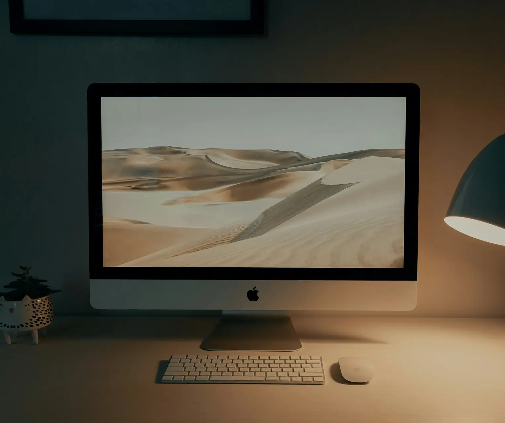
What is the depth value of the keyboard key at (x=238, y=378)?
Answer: 981 millimetres.
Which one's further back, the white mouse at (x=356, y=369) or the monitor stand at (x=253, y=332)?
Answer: The monitor stand.
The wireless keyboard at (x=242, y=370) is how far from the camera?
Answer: 1000 millimetres.
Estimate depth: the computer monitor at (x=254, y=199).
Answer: 1136 millimetres.
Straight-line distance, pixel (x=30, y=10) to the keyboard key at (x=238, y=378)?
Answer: 925 millimetres.
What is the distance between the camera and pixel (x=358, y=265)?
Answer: 1134 millimetres.
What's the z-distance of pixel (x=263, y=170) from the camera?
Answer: 1137 millimetres.
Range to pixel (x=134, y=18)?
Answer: 1295 millimetres.
